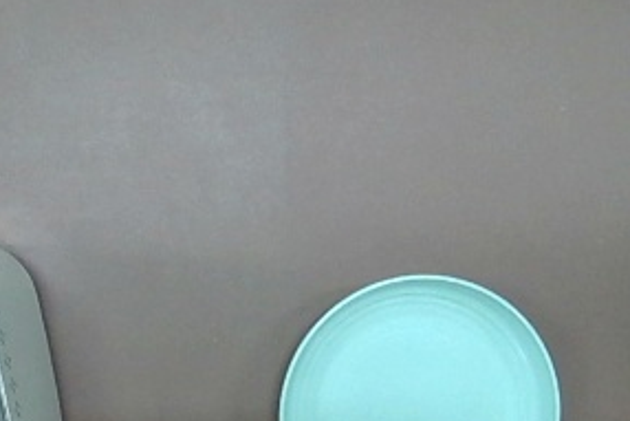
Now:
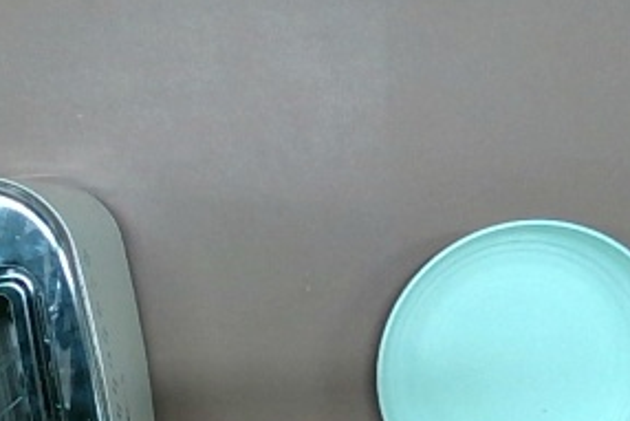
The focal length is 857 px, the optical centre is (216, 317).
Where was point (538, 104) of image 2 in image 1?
[424, 169]
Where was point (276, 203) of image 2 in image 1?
[184, 259]
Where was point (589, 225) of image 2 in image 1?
[472, 280]
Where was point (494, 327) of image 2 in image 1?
[388, 374]
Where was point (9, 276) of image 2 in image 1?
out of view
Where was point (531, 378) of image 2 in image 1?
out of view
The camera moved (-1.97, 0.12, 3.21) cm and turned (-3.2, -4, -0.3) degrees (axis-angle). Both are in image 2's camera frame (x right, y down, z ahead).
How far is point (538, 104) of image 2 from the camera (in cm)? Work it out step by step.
Match in image 1: (424, 169)
Lens distortion: small
Corrected for the turn = (424, 169) rotated by (3.2, 4, 0.3) degrees = (492, 117)
Shift in x = 492 - 538 = -46 px
Pixels from centre = 492 - 216 = 276 px
Depth = (focal length * move right - pixels from centre * move ahead) / shift = (857 * (-1.97) - 276 * 3.21) / (-46) = (-1688.29 - 885.96) / (-46) = -2574.25 / (-46) = 56.0 cm
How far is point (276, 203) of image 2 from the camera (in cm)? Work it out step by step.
Match in image 1: (184, 259)
Lens distortion: small
Corrected for the turn = (184, 259) rotated by (3.2, 4, 0.3) degrees = (244, 211)
Shift in x = 244 - 276 = -32 px
Pixels from centre = 244 - 216 = 28 px
Depth = (focal length * move right - pixels from centre * move ahead) / shift = (857 * (-1.97) - 28 * 3.21) / (-32) = (-1688.29 - 89.88) / (-32) = -1778.17 / (-32) = 55.6 cm
